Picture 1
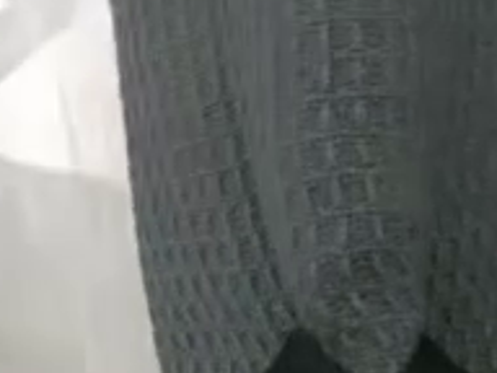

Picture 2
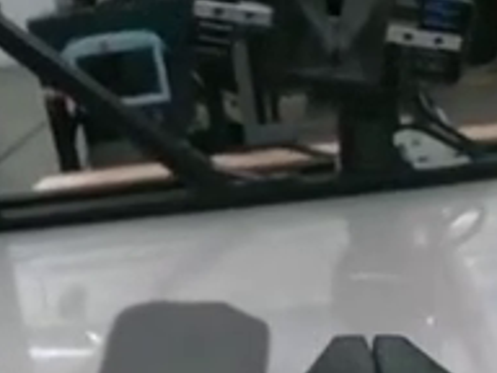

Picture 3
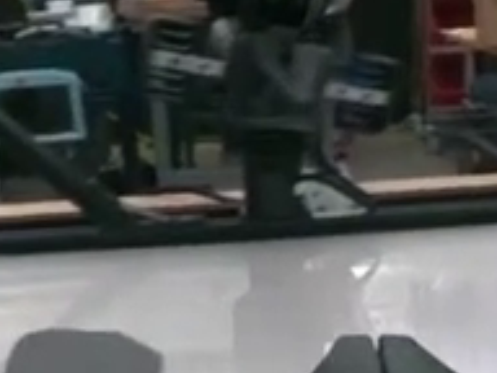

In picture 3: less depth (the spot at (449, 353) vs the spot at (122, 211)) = spot at (449, 353)
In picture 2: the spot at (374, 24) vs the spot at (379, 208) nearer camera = spot at (374, 24)
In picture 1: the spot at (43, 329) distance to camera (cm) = 21.5
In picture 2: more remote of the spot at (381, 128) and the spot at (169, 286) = spot at (381, 128)
